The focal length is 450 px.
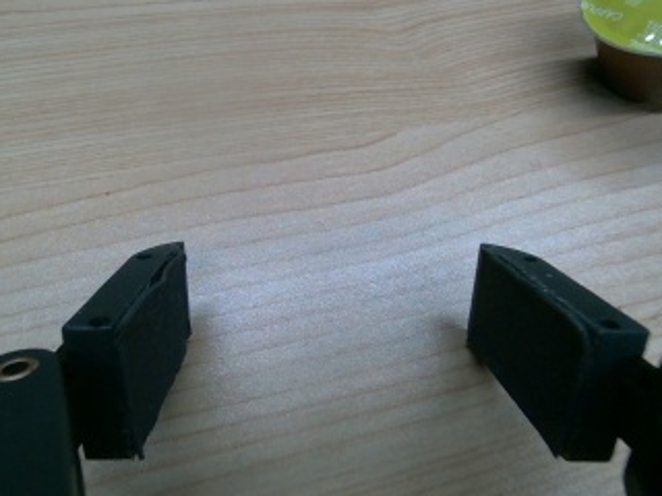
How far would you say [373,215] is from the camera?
12.6 centimetres

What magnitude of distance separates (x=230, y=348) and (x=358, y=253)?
0.136ft

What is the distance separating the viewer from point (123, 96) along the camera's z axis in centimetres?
14.2

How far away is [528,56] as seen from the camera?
0.165 m

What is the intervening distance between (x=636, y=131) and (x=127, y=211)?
0.158 meters

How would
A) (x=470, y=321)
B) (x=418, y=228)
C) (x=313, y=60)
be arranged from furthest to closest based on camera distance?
(x=313, y=60) → (x=418, y=228) → (x=470, y=321)

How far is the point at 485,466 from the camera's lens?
0.097m

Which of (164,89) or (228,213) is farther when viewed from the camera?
(164,89)

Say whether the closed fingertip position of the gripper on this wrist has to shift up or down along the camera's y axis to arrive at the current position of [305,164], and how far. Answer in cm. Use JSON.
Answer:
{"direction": "up", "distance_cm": 3.2}

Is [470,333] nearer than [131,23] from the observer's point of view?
Yes

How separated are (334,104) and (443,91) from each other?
0.122ft

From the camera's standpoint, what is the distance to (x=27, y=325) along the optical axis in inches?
4.04

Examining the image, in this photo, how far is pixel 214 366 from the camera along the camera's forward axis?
10.2 cm

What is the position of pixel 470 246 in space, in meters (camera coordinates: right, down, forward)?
(0.037, 0.000, 0.124)

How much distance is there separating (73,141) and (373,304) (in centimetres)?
10.3

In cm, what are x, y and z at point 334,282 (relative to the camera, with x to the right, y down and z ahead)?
(0.1, 0.9, 11.6)

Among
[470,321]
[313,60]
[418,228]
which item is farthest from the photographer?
[313,60]

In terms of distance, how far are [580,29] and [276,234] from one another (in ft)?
0.470

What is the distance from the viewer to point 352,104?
14.7 cm

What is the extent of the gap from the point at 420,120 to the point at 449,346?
0.073 m

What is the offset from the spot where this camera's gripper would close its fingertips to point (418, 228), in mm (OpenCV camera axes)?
(25, -13, 12)

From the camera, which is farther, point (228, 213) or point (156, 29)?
point (156, 29)

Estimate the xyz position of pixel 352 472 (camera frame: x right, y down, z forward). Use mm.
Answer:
(4, 47, 94)

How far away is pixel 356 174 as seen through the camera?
13.3 cm

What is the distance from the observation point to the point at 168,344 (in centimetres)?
8.1

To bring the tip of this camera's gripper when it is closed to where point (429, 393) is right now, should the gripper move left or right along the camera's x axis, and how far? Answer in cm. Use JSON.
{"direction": "right", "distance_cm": 2.4}

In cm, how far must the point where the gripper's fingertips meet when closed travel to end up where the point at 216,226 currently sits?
3.4
